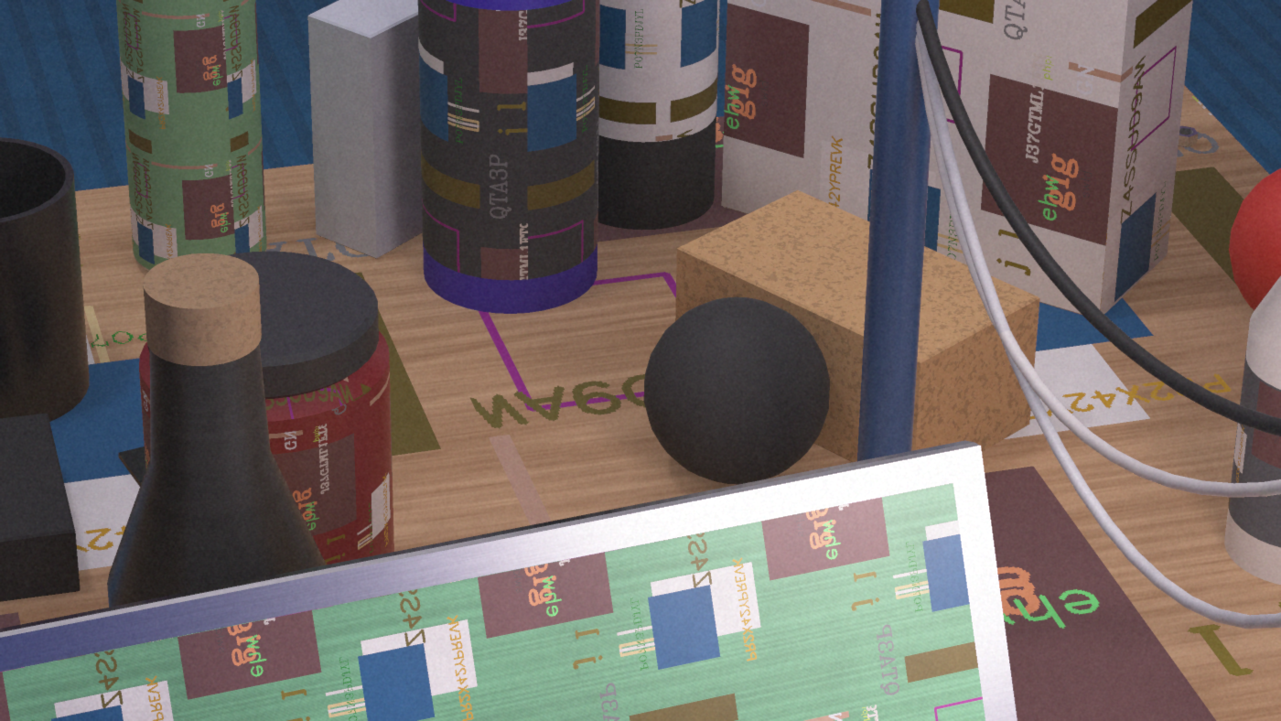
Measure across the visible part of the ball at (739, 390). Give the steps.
Real size ≈ 6.5 cm
Opposite edges: (644, 390), (829, 390)
Size in pixels = 829 − 644 = 185 px
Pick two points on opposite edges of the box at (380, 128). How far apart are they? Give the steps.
Real size ≈ 4.2 cm
Opposite edges: (312, 130), (419, 128)
Size in pixels = √((419 − 312)² + (130 − 128)²) = 107 px
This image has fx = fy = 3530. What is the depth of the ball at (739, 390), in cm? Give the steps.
Distance from the camera = focal length × real size / size in pixels = 3530 × 6.5 / 185 = 124.0 cm
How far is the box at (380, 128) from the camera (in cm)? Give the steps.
Distance from the camera = focal length × real size / size in pixels = 3530 × 4.2 / 107 = 138.6 cm
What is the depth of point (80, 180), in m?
3.25
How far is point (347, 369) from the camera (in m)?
1.11
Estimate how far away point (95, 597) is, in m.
1.20
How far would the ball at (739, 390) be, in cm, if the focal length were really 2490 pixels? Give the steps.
Distance from the camera = focal length × real size / size in pixels = 2490 × 6.5 / 185 = 87.5 cm
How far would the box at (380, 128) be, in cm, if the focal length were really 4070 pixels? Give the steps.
Distance from the camera = focal length × real size / size in pixels = 4070 × 4.2 / 107 = 159.8 cm
